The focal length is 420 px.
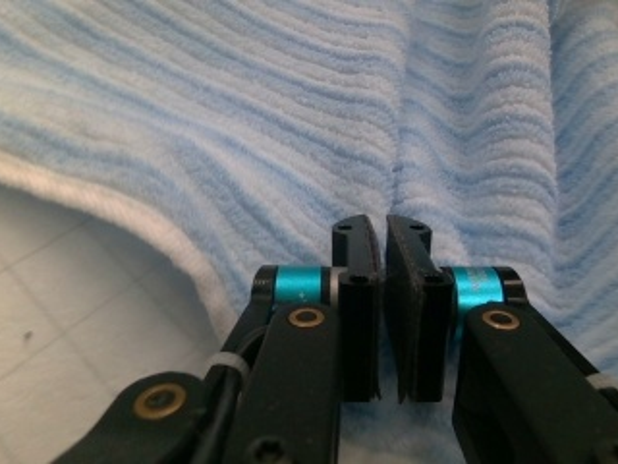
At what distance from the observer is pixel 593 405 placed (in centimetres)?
5.0

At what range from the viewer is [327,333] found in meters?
0.07

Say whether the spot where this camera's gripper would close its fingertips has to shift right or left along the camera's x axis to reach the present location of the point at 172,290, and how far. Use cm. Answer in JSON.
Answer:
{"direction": "left", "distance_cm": 4.9}

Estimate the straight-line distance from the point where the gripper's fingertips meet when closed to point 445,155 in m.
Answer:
0.04

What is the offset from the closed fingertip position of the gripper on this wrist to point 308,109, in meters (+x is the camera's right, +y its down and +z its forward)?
(-0.017, -0.044, 0.013)

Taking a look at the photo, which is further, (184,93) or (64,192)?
(184,93)

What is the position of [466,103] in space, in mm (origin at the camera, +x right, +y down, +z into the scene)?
(52, -42, 135)

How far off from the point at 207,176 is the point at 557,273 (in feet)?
0.29

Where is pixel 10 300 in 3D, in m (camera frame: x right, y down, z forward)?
(-0.071, 0.016, 0.104)

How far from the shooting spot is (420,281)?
0.07m

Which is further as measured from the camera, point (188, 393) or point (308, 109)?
point (308, 109)

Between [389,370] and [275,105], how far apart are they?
0.271 feet

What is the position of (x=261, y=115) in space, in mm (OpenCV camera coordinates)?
(-14, -34, 123)

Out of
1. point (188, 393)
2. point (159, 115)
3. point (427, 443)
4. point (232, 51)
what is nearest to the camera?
point (188, 393)

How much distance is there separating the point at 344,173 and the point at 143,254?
2.09 inches

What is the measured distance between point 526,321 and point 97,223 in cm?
10.4

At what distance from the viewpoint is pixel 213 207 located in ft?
0.33

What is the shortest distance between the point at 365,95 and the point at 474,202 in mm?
46

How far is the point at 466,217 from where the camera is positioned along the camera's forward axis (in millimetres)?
107

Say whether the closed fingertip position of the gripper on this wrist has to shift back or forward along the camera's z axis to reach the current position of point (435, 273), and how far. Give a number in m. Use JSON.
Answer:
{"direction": "back", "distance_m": 0.039}

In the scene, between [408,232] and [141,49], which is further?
[141,49]

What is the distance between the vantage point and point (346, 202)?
0.10m

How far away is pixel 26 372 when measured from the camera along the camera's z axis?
9.6cm

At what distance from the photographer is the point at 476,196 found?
0.11 m

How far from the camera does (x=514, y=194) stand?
0.11 meters

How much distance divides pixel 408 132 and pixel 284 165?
0.04 metres

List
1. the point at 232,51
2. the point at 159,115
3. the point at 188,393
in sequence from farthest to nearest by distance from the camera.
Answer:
1. the point at 232,51
2. the point at 159,115
3. the point at 188,393
